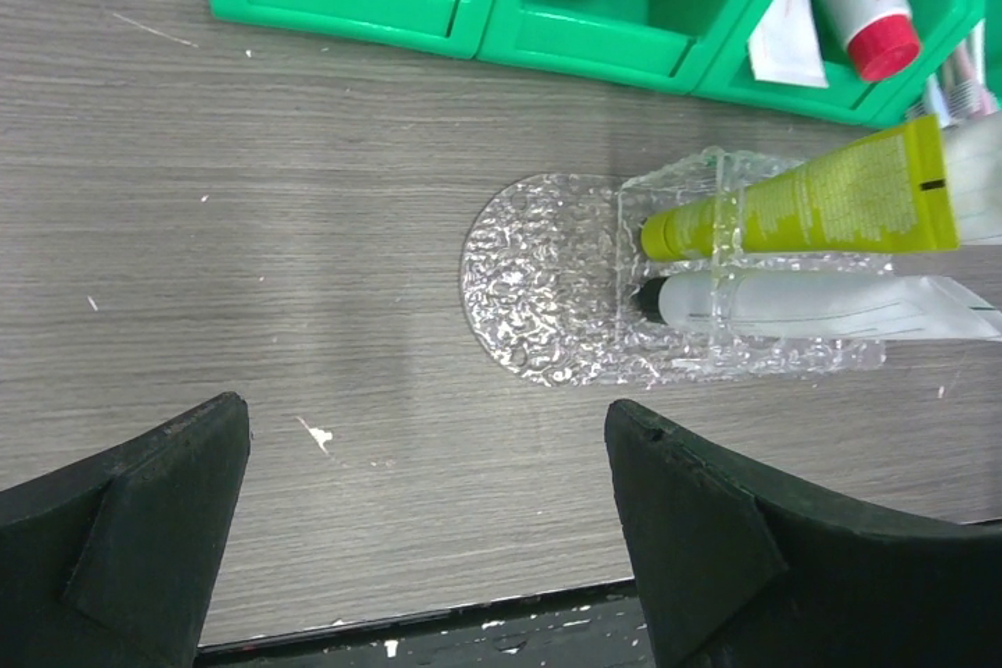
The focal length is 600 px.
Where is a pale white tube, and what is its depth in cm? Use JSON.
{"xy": [987, 142], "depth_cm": 21.4}
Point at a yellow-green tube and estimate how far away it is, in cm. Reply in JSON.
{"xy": [859, 202], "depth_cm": 22.2}
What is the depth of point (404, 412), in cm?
31.3
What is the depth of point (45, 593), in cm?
7.2
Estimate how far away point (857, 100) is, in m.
0.335
